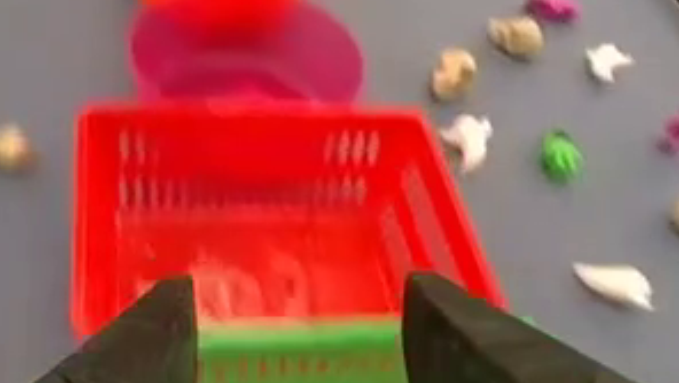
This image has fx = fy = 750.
Prompt: What depth does the camera see pixel (214, 253) at? Report lengths in cm. Roughly is fine.
Response: 33 cm.

Prompt: Guess how far pixel (356, 159) is from the lens. Report lengths in cm. Roughly is fine.
Response: 35 cm.

Prompt: Between pixel (356, 159) and pixel (246, 115), how far is it? Report lengths in cm. Roughly is fine.
Response: 6 cm.

Prompt: What is the distance between pixel (535, 287) and pixel (368, 69), measured point to point? Report lengths in cm. Roughly is fine.
Response: 16 cm.

Prompt: If I'm looking through this camera, how far away is pixel (535, 287)? Report lengths in cm. Roughly is fine.
Response: 37 cm.

Prompt: Which is farther out, pixel (246, 115) or pixel (368, 69)?
Response: Pixel (368, 69).

